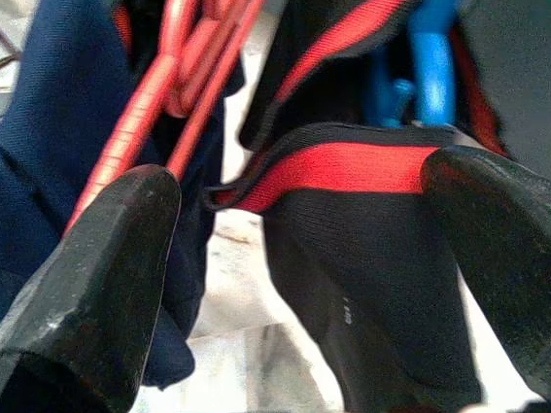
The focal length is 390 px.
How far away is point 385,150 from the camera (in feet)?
0.359

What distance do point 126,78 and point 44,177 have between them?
0.173 ft

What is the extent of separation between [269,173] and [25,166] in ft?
0.282

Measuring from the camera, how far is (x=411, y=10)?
0.398 feet

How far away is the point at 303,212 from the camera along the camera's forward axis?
11.4cm

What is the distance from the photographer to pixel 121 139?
0.119 metres

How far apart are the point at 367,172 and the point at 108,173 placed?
7.3 centimetres

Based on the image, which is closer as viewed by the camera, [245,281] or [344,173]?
[344,173]

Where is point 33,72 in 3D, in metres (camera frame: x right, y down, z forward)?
(-0.082, -0.046, 0.129)

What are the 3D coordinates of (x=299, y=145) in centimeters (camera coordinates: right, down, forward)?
(0.7, -1.8, 11.4)

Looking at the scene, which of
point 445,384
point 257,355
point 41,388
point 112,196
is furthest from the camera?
point 257,355

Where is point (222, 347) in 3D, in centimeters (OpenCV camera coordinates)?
(-10.6, 27.6, 76.5)

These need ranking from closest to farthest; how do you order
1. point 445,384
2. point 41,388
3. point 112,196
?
point 41,388
point 112,196
point 445,384

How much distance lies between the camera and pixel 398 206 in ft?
0.345

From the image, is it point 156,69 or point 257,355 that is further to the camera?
point 257,355

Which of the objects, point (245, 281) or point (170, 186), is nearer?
point (170, 186)

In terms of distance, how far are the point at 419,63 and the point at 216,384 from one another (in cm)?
72.7

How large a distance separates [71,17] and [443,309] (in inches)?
5.97

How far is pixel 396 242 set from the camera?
104 mm

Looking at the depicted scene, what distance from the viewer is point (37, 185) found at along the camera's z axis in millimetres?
138

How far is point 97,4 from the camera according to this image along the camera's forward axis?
13.9cm

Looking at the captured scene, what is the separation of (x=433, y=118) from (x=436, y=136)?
0.045ft

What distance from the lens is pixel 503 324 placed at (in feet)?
0.255
